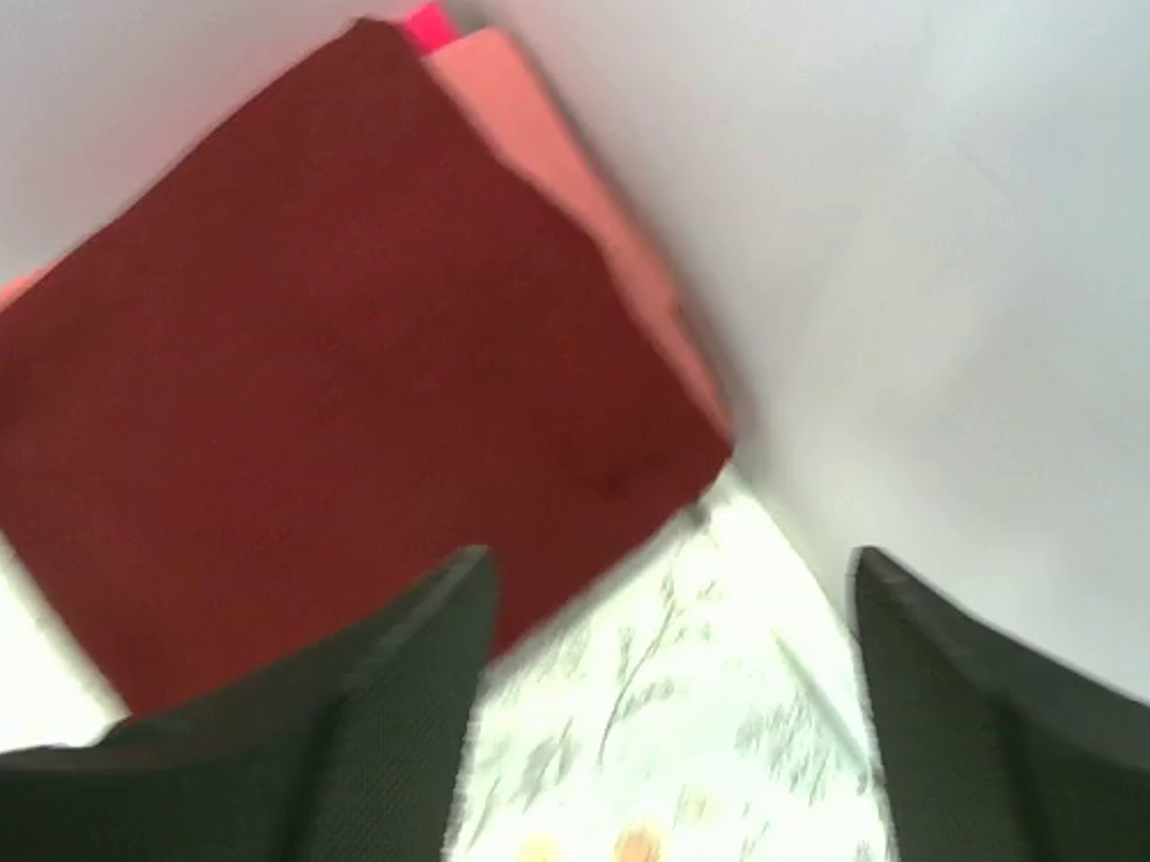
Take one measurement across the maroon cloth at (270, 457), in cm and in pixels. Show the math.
Real size ≈ 22.2 cm
Opposite edges: (64, 618), (570, 224)
Size in the image = √((570 - 64)² + (618 - 224)²) = 641 px
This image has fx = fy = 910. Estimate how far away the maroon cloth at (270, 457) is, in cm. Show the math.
Distance = focal length × real size / size in the image = 910 × 22.2 / 641 = 31.5 cm
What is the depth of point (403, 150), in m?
0.31
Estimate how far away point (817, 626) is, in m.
0.38
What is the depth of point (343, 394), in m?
0.31
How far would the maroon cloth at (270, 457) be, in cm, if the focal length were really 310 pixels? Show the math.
Distance = focal length × real size / size in the image = 310 × 22.2 / 641 = 10.7 cm
